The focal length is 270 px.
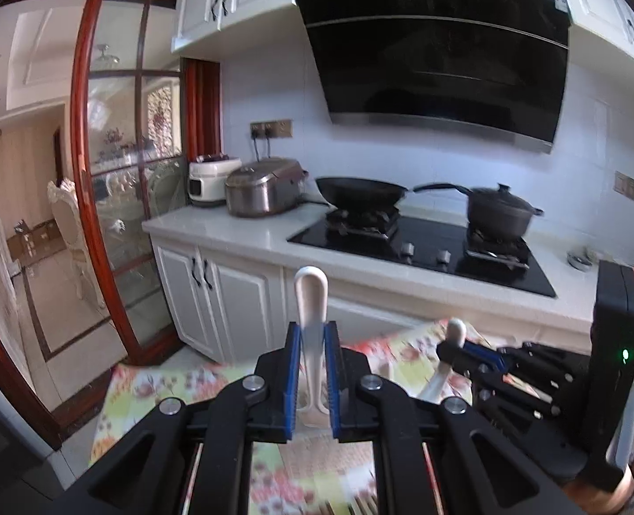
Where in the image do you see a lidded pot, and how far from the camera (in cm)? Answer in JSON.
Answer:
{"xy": [499, 212], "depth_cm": 63.0}

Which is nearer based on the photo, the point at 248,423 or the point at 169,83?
the point at 248,423

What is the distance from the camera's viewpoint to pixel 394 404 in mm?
66

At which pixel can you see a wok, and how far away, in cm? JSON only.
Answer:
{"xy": [360, 192], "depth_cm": 77.3}

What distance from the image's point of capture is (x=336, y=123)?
111.2 centimetres

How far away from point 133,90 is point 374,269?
4.600 ft

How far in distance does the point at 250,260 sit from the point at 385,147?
724 millimetres

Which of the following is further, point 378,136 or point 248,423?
point 378,136

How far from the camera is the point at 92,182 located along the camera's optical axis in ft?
2.92

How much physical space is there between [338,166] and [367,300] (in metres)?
0.72

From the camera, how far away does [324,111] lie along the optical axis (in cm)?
111.6

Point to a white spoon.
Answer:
(311, 292)

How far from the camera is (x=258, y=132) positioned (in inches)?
51.07

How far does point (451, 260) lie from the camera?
2.245 feet

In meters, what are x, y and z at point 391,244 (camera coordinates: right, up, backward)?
(0.222, 0.041, -0.790)

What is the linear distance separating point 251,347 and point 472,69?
131.2cm

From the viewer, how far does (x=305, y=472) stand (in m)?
0.27

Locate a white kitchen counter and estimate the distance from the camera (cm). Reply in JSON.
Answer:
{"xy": [235, 234], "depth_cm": 88.0}

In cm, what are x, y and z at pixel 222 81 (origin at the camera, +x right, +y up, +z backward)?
(-54.2, 103.0, -127.7)

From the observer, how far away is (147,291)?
4.312 feet

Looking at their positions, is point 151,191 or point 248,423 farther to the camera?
point 151,191
